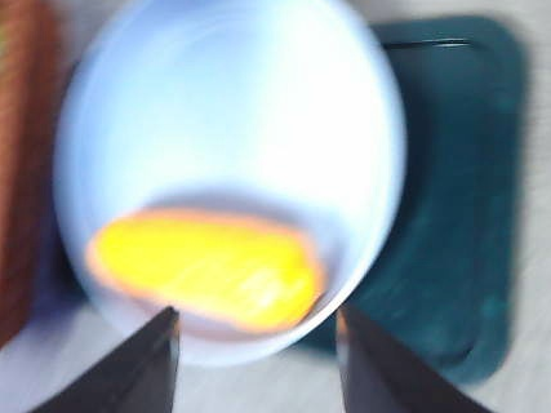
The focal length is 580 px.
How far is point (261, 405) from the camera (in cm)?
29.6
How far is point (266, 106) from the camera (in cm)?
30.2
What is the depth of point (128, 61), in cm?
33.4
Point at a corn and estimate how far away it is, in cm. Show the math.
Position in the image: (241, 270)
Opposite edges: (192, 309), (222, 213)
Apparent size = √((222 - 192)² + (309 - 213)²) = 101 px
Real size ≈ 4.8 cm
Depth = focal length × real size / apparent size = 580 × 4.8 / 101 = 27.6 cm
